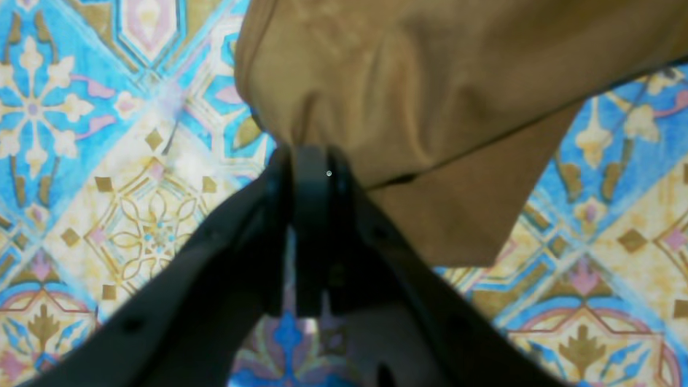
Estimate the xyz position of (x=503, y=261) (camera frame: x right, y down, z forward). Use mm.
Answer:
(66, 29, 173)

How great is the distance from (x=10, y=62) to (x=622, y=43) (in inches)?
10.45

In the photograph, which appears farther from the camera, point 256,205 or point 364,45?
point 364,45

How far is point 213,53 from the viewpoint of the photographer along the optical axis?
17.3 cm

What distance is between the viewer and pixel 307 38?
0.528ft

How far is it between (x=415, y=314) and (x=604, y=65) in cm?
14.0

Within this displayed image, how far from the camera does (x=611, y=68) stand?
15.6 centimetres

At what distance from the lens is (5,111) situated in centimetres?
18.0

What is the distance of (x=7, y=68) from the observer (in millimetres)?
179

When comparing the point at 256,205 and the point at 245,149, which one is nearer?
the point at 256,205

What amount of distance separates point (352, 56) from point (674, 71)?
12.4 cm

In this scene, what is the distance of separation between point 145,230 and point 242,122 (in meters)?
0.070

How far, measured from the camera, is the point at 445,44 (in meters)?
0.152

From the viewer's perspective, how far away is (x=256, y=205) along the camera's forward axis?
9.1 cm

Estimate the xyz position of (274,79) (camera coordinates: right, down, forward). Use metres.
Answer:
(-0.028, -0.046, 0.159)

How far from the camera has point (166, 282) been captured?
68mm

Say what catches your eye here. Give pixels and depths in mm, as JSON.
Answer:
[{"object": "t-shirt", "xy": [459, 55], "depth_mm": 151}, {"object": "table", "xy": [16, 114], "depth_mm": 180}]
